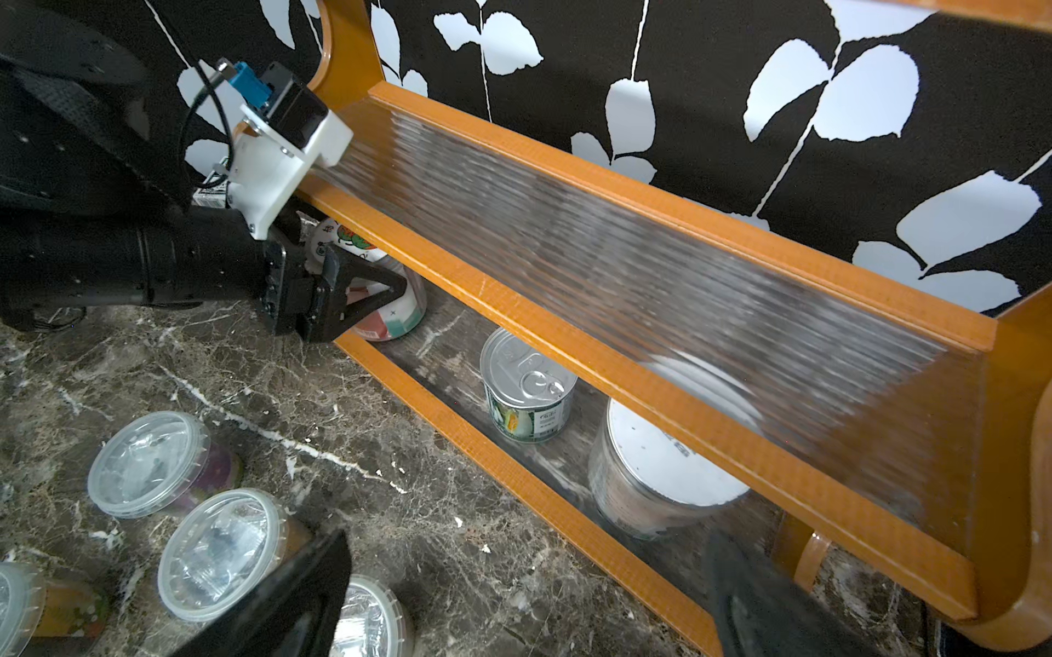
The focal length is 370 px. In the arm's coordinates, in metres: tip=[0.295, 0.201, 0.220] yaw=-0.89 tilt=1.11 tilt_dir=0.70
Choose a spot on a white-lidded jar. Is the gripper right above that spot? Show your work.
White-lidded jar: pixel (239, 535)
Spot straight below the gripper: (532, 602)
Gap right in the image ≈ -0.189 m
Gap up in the image ≈ 0.029 m
Image right, in the arm's axes = (cos(yaw), sin(yaw)) = (cos(-0.89), sin(-0.89)) = (0.629, -0.777)
Image up, in the arm's axes = (-sin(yaw), cos(yaw)) = (0.777, 0.629)
Move = gap right · image right + gap up · image up = -0.189 · (0.629, -0.777) + 0.029 · (0.777, 0.629) = (-0.096, 0.165) m
Target = tip + move = (0.295, 0.201) + (-0.096, 0.165) = (0.199, 0.366) m
Distance to move = √((-0.096)² + 0.165²) = 0.191 m
Lined up (within 0.02 m)? 0.191 ≥ 0.02, so no
